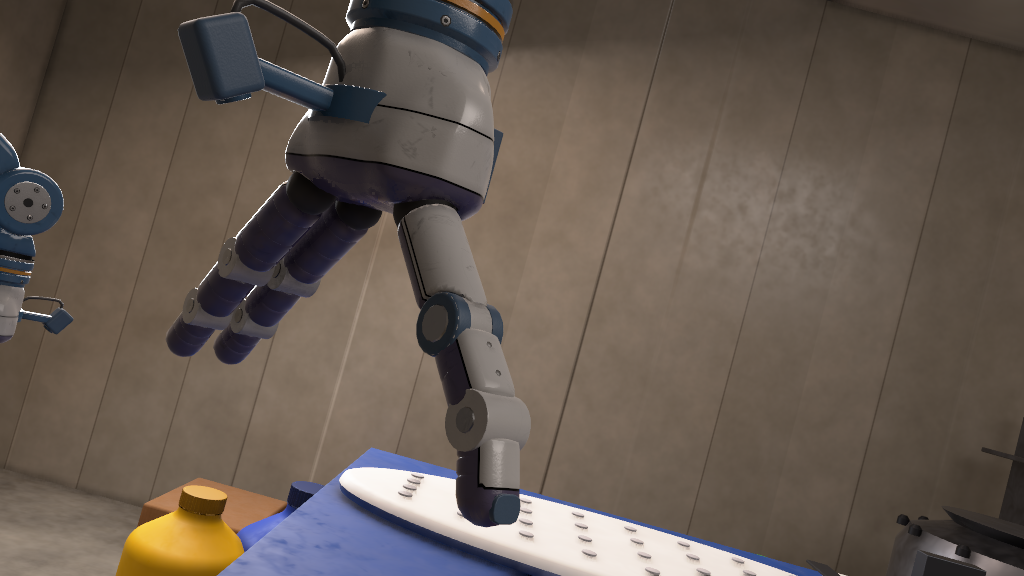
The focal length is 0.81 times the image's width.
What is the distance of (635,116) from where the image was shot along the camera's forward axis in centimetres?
336.5

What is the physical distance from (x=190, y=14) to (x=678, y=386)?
98.18 inches

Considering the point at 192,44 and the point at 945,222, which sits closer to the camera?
the point at 192,44

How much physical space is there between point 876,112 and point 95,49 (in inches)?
125.47

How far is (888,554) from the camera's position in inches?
129.16

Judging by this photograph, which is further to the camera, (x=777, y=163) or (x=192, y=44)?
(x=777, y=163)

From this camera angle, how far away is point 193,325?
0.36 meters

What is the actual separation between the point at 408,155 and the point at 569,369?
3084 mm

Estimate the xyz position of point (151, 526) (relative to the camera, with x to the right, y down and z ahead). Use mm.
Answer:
(-939, 621, 2166)

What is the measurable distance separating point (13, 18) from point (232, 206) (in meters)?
1.04

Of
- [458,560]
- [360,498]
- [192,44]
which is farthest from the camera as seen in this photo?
[360,498]

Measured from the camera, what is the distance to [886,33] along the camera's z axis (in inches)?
132.59

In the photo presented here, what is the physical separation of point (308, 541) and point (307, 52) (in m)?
2.70

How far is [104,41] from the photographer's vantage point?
3.40 m

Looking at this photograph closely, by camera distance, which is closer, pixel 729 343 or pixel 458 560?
pixel 458 560

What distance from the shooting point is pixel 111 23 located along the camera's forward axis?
3.41 m

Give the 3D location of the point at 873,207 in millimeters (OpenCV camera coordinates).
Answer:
(1452, -323, 3339)

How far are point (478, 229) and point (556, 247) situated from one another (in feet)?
1.06

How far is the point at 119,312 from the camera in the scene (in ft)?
11.01

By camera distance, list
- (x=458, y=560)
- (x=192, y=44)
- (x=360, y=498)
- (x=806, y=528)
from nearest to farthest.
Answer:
(x=192, y=44), (x=458, y=560), (x=360, y=498), (x=806, y=528)

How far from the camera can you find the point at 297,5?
11.157ft

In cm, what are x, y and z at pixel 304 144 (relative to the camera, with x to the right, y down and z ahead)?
(-7.7, -5.4, 31.0)

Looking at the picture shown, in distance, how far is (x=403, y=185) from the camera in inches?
10.90
